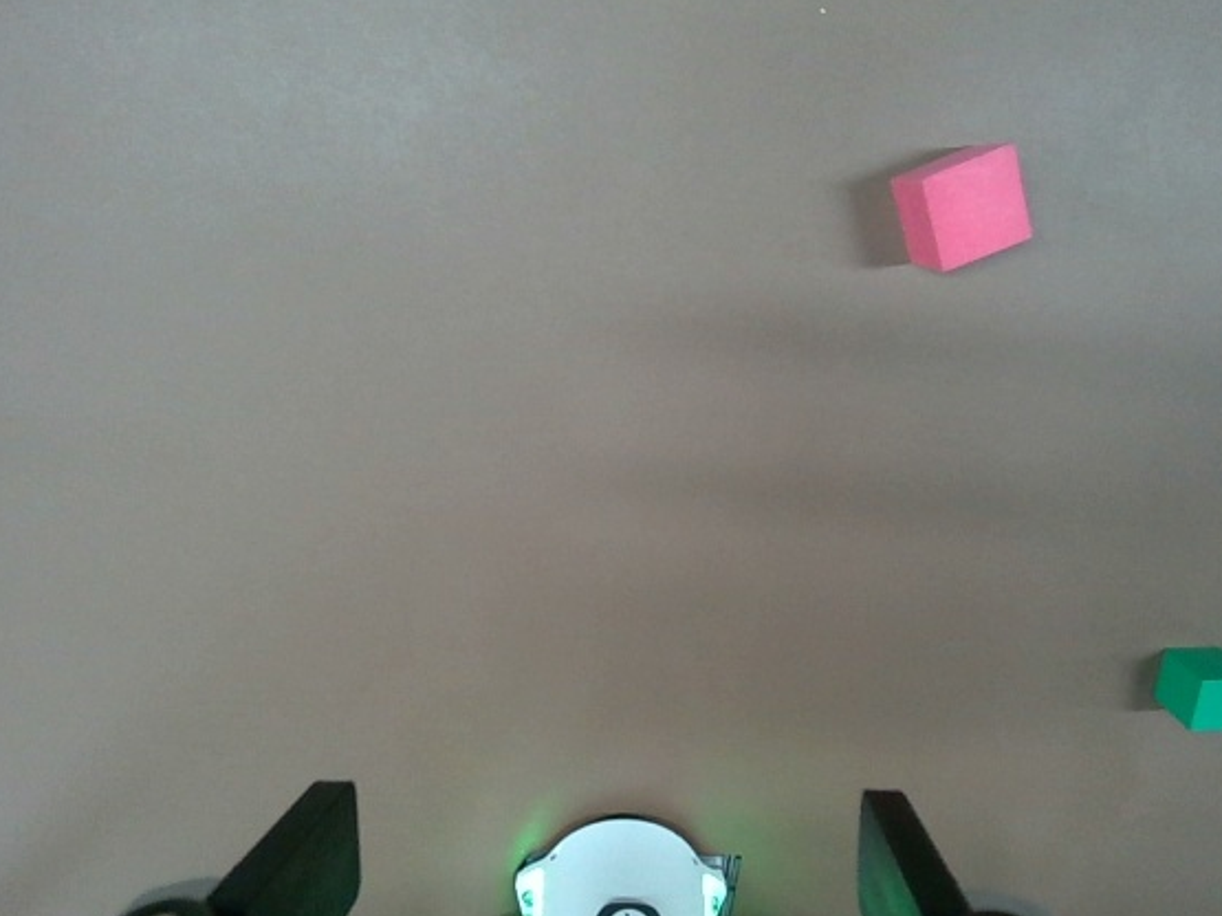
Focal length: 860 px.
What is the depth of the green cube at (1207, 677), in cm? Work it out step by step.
Real size ≈ 6.8 cm
Edge pixels: (1207, 648), (1207, 729)
Apparent size = 729 − 648 = 81 px
Distance from the camera = focal length × real size / apparent size = 860 × 6.8 / 81 = 72.2 cm
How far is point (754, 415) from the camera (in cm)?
62.3
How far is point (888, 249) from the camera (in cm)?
58.7
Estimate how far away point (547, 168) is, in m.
0.554
